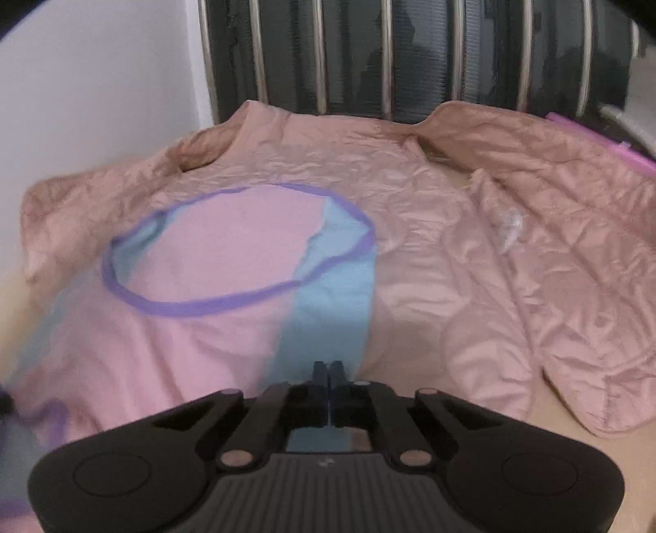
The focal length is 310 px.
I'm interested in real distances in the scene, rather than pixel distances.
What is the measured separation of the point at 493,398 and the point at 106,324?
28.1 centimetres

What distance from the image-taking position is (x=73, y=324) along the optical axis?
0.668ft

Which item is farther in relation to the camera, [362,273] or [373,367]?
[362,273]

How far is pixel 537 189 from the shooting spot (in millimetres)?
312

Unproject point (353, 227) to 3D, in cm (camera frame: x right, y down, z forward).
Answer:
(2.5, -6.5, 28.3)

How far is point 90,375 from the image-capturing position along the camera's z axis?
0.17 meters

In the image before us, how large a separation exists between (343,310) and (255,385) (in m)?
0.08

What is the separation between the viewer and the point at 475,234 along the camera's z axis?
0.27m

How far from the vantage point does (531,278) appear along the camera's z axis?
0.708ft

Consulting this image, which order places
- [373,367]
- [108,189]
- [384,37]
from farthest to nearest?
[108,189] → [384,37] → [373,367]

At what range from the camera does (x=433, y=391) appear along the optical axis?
0.09 meters

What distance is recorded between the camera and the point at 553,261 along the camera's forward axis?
23.8cm

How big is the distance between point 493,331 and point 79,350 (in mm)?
313

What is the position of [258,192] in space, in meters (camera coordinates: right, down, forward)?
(-0.086, -0.132, 0.363)

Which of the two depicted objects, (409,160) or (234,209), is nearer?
(234,209)

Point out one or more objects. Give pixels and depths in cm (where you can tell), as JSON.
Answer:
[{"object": "dark barred window", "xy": [410, 53]}, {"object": "quilted pink jacket", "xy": [513, 246], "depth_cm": 23.7}]

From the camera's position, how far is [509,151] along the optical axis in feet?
1.06

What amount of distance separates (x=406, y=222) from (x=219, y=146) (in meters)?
0.41
